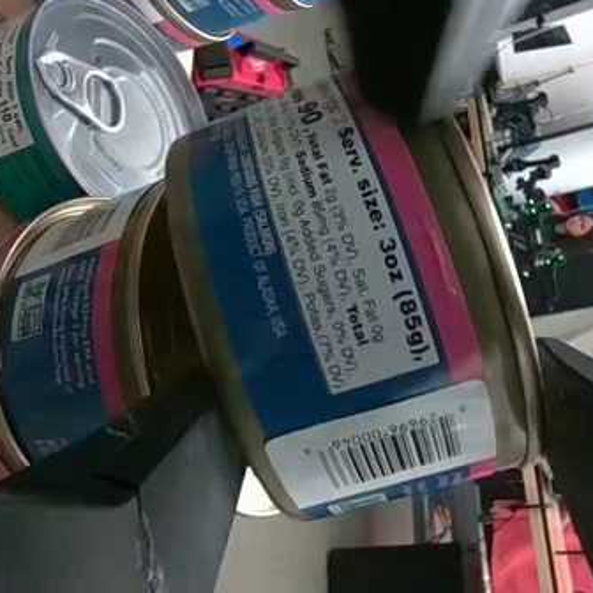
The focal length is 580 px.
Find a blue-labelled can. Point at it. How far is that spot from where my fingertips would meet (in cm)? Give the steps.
Where the fingertips would meet: at (408, 369), depth ≈ 10.9 cm
Blue-labelled can: at (345, 258), depth ≈ 8.4 cm
Ahead = object depth - fingertip depth = 8.4 - 10.9 = -2.5 cm
Right of the fingertips ≈ -1.2 cm
Down from the fingertips ≈ -2.0 cm
Total distance = sqrt(ahead^2 + right^2 + down^2) = sqrt((-2.5)^2 + (-1.2)^2 + (-2.0)^2) = 3.4 cm
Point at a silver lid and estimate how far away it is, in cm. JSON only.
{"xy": [117, 99], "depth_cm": 19.3}
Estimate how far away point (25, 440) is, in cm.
11.9
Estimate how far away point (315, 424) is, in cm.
8.7
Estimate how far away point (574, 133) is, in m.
3.931
